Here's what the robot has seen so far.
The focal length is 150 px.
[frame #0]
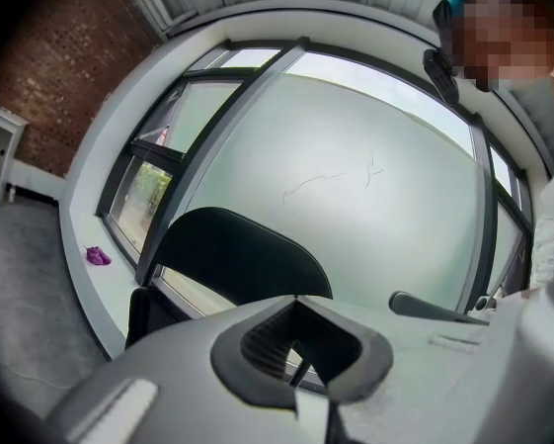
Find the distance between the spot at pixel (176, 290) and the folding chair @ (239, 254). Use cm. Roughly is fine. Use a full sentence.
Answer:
The estimated distance from the folding chair @ (239, 254) to the spot at pixel (176, 290) is 67 centimeters.
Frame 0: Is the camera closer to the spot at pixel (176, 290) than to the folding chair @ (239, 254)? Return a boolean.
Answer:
false
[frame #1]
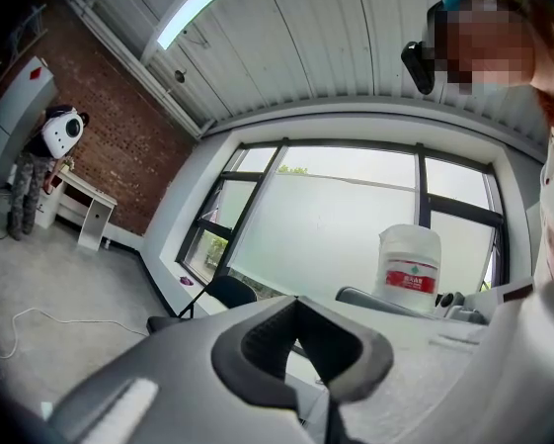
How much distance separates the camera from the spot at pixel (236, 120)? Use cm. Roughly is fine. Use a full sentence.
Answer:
Along the camera's viewing axis, the spot at pixel (236, 120) is 205 centimeters out.
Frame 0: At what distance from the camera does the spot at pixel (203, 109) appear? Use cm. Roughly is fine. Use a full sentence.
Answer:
In camera coordinates, the spot at pixel (203, 109) has a depth of 94 centimeters.
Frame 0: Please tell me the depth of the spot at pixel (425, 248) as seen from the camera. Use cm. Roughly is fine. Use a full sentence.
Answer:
The depth of the spot at pixel (425, 248) is 49 centimeters.
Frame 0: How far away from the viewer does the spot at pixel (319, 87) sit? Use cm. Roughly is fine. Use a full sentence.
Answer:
The spot at pixel (319, 87) has a depth from the camera of 72 centimeters.
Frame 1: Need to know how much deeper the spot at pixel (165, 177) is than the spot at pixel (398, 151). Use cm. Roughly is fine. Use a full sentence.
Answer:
Behind the spot at pixel (398, 151), at a greater camera distance, sits the spot at pixel (165, 177), by 125 centimeters.
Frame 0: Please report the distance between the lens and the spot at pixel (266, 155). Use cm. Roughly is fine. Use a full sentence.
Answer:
The camera depth at the spot at pixel (266, 155) is 71 centimeters.
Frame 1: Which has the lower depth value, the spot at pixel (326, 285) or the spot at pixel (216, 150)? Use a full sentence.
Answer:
Measured from the camera, the closer of the spot at pixel (326, 285) and the spot at pixel (216, 150) is the spot at pixel (326, 285).
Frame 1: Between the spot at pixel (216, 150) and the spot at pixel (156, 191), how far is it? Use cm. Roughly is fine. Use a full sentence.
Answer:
The Euclidean distance from the spot at pixel (156, 191) to the spot at pixel (216, 150) measures 138 centimeters.
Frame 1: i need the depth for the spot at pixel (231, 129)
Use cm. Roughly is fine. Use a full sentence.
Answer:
Seen from the camera, the spot at pixel (231, 129) lies at a depth of 224 centimeters.
